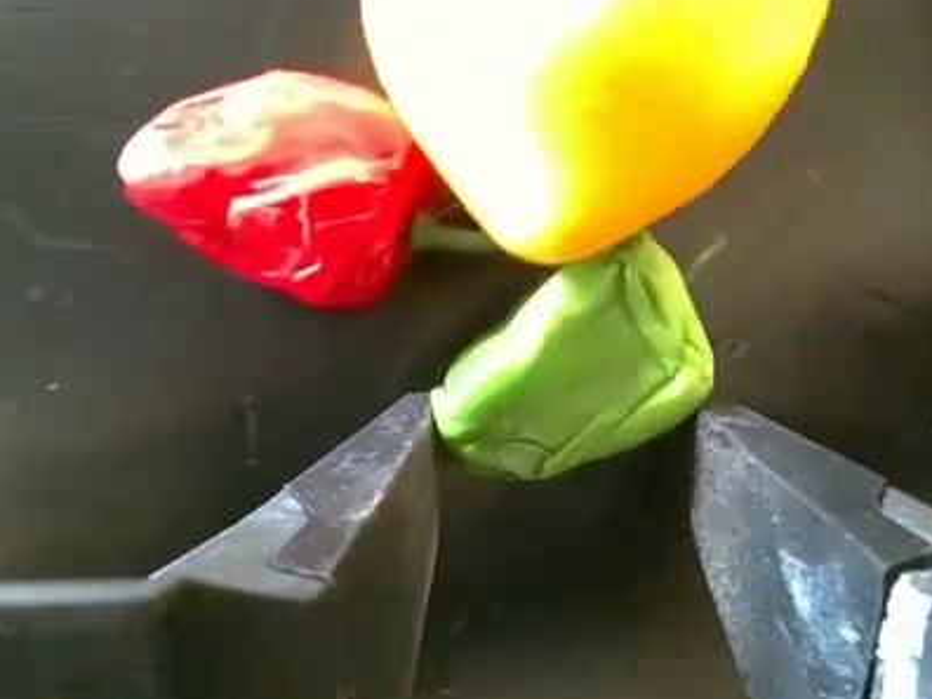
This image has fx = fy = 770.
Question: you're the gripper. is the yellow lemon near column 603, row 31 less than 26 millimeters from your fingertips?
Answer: No.

